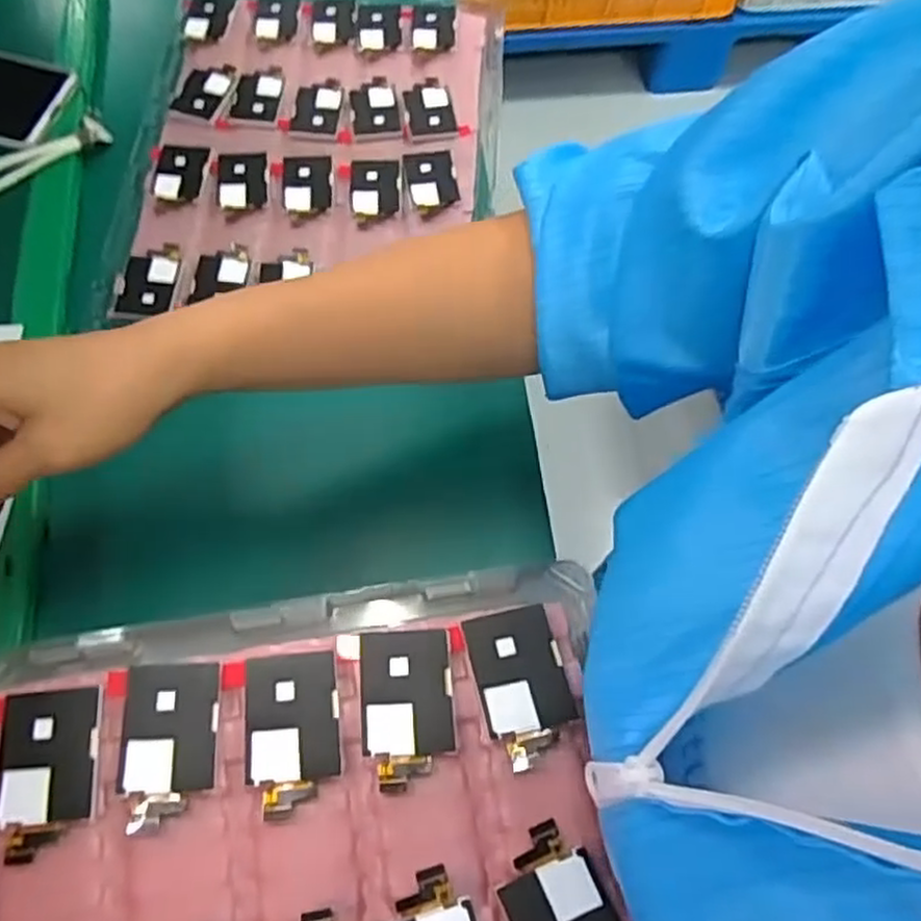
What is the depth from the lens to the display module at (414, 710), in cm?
28.3
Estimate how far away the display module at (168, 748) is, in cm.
27.7
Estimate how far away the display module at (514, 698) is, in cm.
28.6
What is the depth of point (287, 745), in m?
0.276
